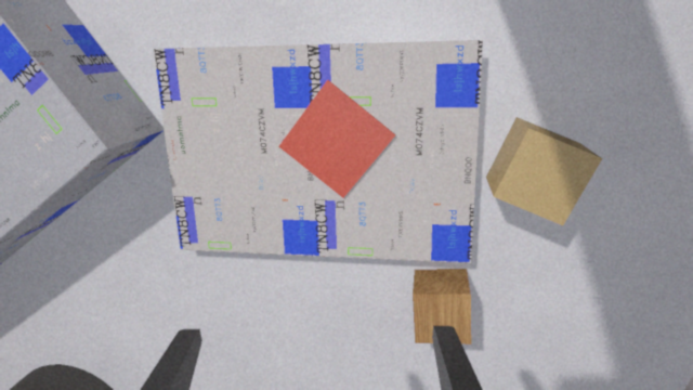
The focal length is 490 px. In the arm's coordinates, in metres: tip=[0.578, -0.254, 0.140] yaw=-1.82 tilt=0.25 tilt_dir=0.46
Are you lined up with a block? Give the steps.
Block: pixel (441, 302)
Going straight down, the gripper lands at: (375, 182)
Offset right in the image: about 0.041 m
Offset up in the image: about -0.068 m
Image right, in the arm's axes = (cos(yaw), sin(yaw)) = (cos(-1.82), sin(-1.82)) = (-0.247, -0.969)
Image up, in the arm's axes = (-sin(yaw), cos(yaw)) = (0.969, -0.247)
Move = offset right * image right + offset up * image up = 0.041 * (-0.247, -0.969) + (-0.068) * (0.969, -0.247) = (-0.076, -0.023) m
New position = tip + move = (0.578, -0.254) + (-0.076, -0.023) = (0.502, -0.277) m
Distance to move = sqrt((-0.076)^2 + (-0.023)^2) = 0.079 m
Lined up (within 0.02 m)? 0.079 >= 0.02, so no
